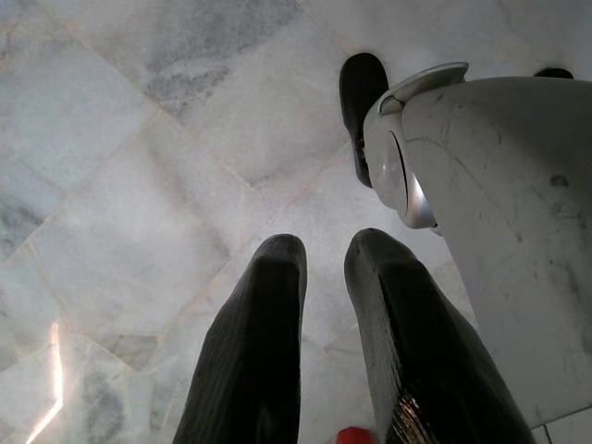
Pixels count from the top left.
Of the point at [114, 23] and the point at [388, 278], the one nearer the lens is the point at [388, 278].
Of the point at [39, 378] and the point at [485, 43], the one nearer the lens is the point at [485, 43].
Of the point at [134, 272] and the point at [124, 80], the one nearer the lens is the point at [124, 80].
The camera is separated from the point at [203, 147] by 625 millimetres.
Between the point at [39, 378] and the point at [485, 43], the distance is 1055 millimetres.
